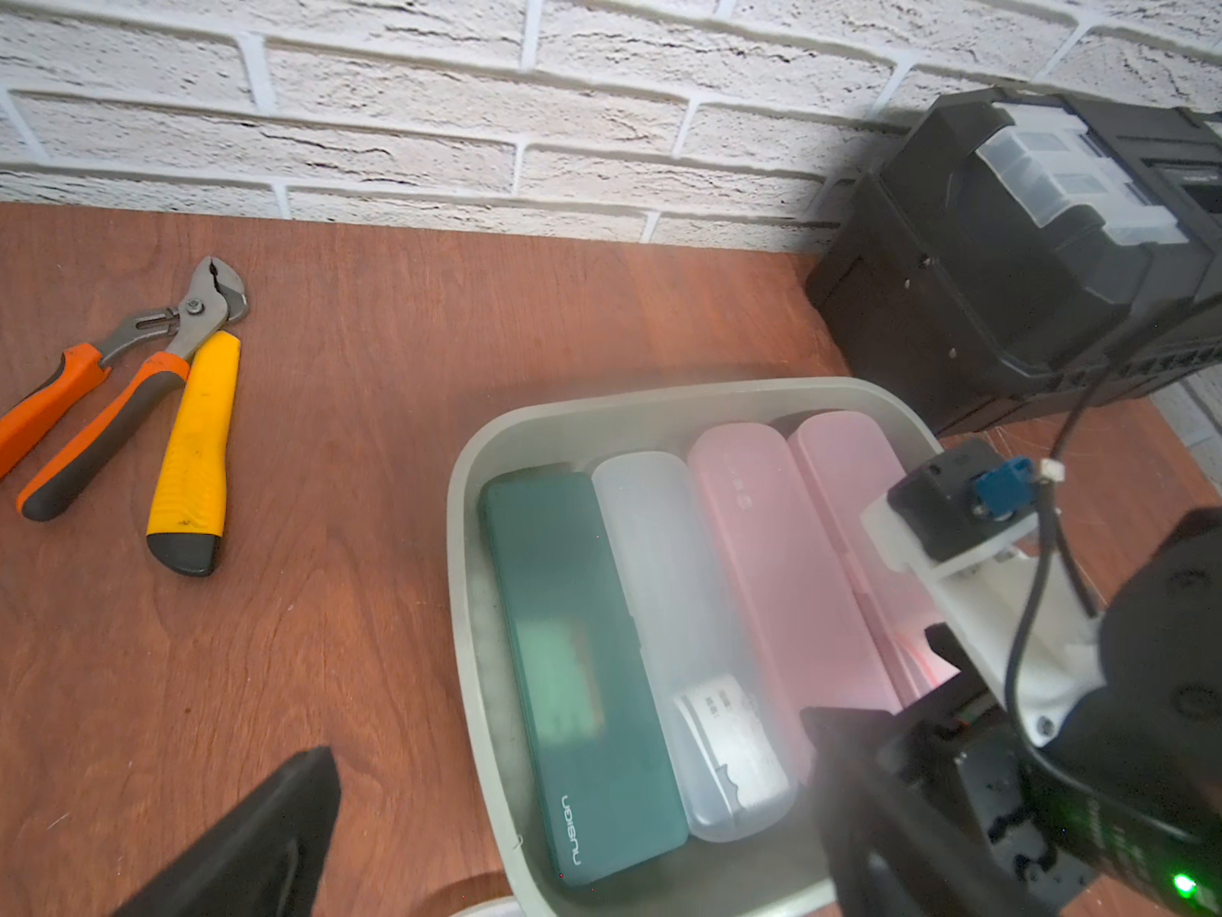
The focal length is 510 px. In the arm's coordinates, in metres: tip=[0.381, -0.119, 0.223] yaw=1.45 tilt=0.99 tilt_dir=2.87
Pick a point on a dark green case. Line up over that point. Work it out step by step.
Dark green case: pixel (572, 674)
Where the gripper would land: (505, 769)
Offset right in the picture ≈ 0.036 m
Offset up in the picture ≈ 0.043 m
Picture right, in the arm's axes = (cos(yaw), sin(yaw)) = (cos(1.45), sin(1.45)) = (0.121, 0.993)
Picture up, in the arm's axes = (-sin(yaw), cos(yaw)) = (-0.993, 0.121)
Move = offset right × picture right + offset up × picture up = 0.036 × (0.121, 0.993) + 0.043 × (-0.993, 0.121) = (-0.038, 0.041) m
New position = tip + move = (0.381, -0.119) + (-0.038, 0.041) = (0.343, -0.078) m
Distance to move = √((-0.038)² + 0.041²) = 0.056 m
Lined up before the move (within 0.02 m)? 0.056 ≥ 0.02, so no
